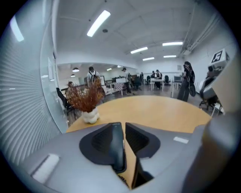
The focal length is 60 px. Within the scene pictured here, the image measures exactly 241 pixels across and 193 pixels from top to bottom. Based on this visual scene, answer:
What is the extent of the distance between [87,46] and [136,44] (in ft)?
10.56

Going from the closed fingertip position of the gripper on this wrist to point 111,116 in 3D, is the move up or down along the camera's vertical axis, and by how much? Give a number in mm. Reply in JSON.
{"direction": "down", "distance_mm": 91}

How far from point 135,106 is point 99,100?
0.30m

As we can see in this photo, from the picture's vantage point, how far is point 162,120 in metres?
0.26

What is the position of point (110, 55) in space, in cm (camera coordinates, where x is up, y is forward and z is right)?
(278.0, 342.7, -61.9)

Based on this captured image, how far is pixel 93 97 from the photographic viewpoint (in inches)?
10.95

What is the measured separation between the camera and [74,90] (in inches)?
9.34

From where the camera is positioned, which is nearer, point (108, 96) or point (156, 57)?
point (108, 96)

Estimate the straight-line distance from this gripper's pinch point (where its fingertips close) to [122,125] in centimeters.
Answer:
21.2

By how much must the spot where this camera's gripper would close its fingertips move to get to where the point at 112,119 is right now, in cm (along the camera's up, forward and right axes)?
(-9.9, 22.9, -5.0)

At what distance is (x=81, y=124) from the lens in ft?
1.00

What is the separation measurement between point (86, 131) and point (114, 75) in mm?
5448

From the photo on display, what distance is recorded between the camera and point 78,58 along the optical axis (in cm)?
208.5

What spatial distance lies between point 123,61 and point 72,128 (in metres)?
5.23

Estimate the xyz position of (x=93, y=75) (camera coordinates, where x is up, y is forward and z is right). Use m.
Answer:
(0.637, 1.640, -0.825)

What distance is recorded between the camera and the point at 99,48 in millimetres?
2757

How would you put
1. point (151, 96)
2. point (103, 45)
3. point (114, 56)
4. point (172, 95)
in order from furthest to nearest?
point (114, 56) → point (103, 45) → point (172, 95) → point (151, 96)

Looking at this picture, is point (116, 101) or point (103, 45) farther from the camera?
point (103, 45)

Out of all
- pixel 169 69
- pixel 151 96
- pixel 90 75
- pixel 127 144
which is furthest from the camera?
pixel 169 69

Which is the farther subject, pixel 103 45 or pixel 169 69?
pixel 169 69

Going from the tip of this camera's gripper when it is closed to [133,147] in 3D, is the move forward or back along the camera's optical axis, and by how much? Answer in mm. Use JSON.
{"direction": "back", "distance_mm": 32}

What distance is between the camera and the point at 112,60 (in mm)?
3656

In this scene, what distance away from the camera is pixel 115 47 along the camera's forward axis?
3446mm

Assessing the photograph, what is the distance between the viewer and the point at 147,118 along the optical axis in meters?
0.30

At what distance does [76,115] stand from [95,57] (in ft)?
10.02

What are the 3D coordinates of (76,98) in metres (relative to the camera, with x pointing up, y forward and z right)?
(-0.012, 0.243, -0.210)

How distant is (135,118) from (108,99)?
9.085 ft
